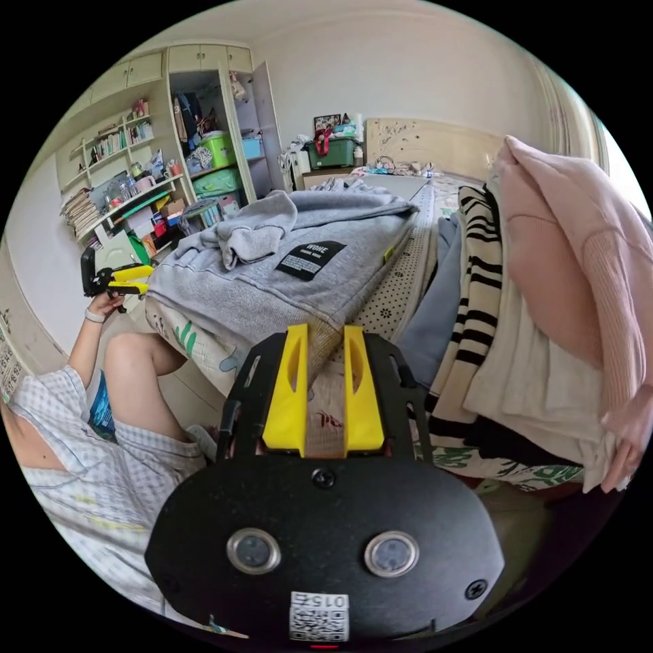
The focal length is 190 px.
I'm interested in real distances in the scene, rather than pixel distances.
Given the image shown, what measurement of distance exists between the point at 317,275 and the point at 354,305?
58mm

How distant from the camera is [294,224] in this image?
0.32 m

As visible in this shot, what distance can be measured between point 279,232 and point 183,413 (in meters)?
0.84

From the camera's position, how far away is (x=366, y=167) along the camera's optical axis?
146.5 cm

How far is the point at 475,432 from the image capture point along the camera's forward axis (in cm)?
11.1

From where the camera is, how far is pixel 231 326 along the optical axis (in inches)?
8.98

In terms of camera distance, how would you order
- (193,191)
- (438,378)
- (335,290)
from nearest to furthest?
(438,378) → (335,290) → (193,191)

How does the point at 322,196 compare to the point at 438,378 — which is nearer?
the point at 438,378

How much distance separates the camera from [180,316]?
0.934 ft

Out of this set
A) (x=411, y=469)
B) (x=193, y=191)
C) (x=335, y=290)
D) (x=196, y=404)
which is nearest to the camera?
(x=411, y=469)

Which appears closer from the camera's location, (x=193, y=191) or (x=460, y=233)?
(x=460, y=233)

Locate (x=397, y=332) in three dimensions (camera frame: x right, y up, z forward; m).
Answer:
(0.072, -0.003, 0.182)

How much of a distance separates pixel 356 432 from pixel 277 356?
0.05 metres

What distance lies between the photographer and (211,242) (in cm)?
32.9

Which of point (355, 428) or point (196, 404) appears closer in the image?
point (355, 428)

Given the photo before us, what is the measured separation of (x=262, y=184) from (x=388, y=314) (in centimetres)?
323.4

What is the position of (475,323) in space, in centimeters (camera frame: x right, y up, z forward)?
(12.3, 0.5, 12.9)

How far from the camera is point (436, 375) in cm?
14.0

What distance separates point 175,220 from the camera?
148.4 cm

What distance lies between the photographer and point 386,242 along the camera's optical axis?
0.855 feet

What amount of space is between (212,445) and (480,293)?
0.80m

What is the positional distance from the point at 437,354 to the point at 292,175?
8.049ft

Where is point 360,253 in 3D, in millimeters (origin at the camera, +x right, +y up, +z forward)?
(47, 100, 239)
